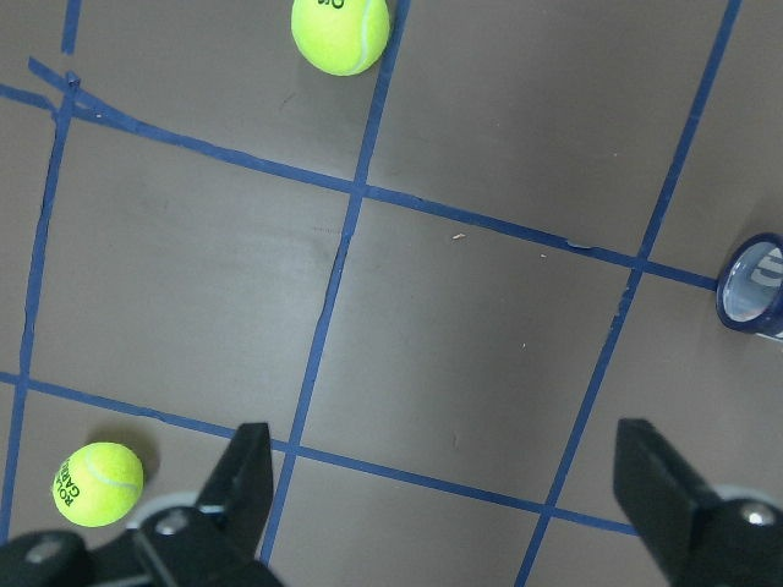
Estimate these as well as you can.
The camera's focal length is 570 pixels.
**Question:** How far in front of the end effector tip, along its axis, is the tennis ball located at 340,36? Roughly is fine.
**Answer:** 0.25 metres

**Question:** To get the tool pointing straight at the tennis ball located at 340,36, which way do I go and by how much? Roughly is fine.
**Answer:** Left 0.06 metres, up 0.16 metres

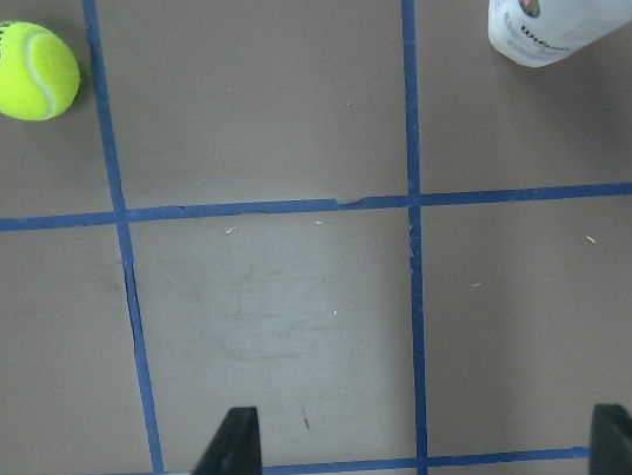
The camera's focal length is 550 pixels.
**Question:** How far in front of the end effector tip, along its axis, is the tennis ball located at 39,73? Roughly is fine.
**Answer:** 0.24 metres

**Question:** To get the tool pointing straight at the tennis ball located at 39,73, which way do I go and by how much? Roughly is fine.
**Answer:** Left 0.25 metres, up 0.13 metres

